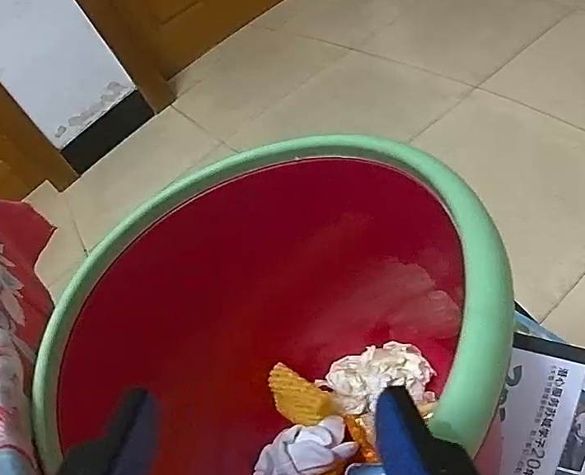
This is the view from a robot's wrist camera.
How far is the point at [496, 165] from me, looking through this camera? Roughly is fine. -> 37 inches.
Okay, the point at [303, 213] versus the white rag located at [304, 451]: which one's closer to the camera? -> The point at [303, 213].
Let me know the depth of the point at [10, 74]. Roughly is fine. -> 56 inches.
Depth-wise, the point at [26, 99] or the point at [378, 119]: which comes first? -> The point at [378, 119].
